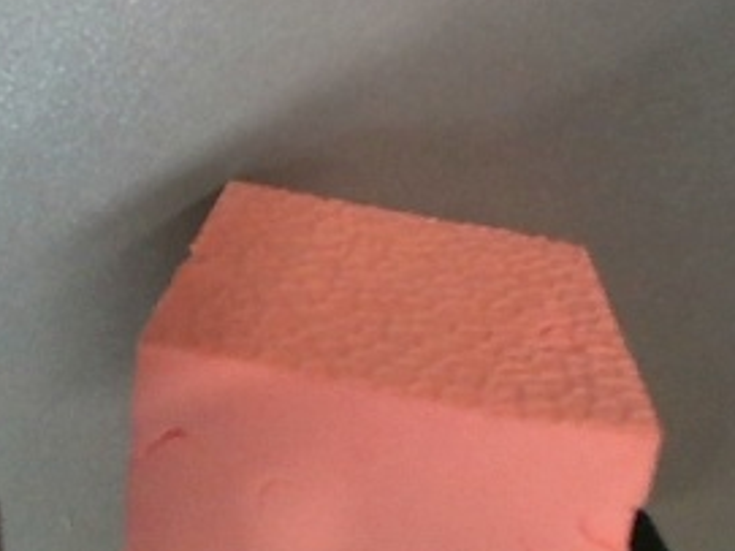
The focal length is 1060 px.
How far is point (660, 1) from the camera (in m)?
0.160
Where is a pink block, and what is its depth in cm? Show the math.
Position in the image: (394, 427)
Edge pixels: (130, 463), (621, 550)
Size in pixels = sqrt((621 - 130)^2 + (550 - 463)^2) = 499 px
Physical size: about 5.8 cm
Distance = focal length * physical size / size in pixels = 1060 * 5.8 / 499 = 12.3 cm
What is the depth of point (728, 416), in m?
0.181
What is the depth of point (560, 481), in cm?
11.9
